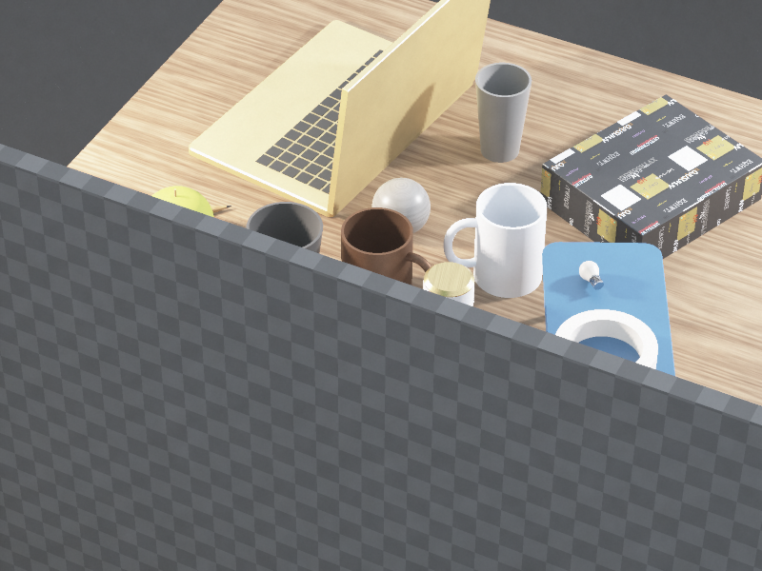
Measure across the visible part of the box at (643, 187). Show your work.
Actual size ≈ 21.5 cm
Opposite edges: (574, 227), (731, 138)
Size in the image = √((731 − 574)² + (227 − 138)²) = 180 px
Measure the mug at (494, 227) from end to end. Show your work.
Actual size ≈ 12.1 cm
Opposite edges: (490, 293), (498, 185)
Size in the image = √((498 − 490)² + (293 − 185)²) = 108 px
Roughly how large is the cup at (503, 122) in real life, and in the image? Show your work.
Actual size ≈ 11.8 cm
Opposite edges: (503, 63), (503, 162)
Size in the image = 162 − 63 = 99 px
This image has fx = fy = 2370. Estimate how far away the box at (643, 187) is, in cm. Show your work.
Depth = focal length × actual size ÷ size in the image = 2370 × 21.5 ÷ 180 = 283.1 cm
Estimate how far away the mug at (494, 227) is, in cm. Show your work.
Depth = focal length × actual size ÷ size in the image = 2370 × 12.1 ÷ 108 = 265.5 cm
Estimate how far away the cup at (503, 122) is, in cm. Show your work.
Depth = focal length × actual size ÷ size in the image = 2370 × 11.8 ÷ 99 = 282.5 cm
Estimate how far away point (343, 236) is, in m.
2.568
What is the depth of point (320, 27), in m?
3.011
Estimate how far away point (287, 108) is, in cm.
287.1
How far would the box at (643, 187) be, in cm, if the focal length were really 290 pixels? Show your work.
Depth = focal length × actual size ÷ size in the image = 290 × 21.5 ÷ 180 = 34.6 cm
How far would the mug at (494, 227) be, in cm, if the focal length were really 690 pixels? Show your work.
Depth = focal length × actual size ÷ size in the image = 690 × 12.1 ÷ 108 = 77.3 cm
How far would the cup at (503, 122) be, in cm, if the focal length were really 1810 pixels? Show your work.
Depth = focal length × actual size ÷ size in the image = 1810 × 11.8 ÷ 99 = 215.7 cm
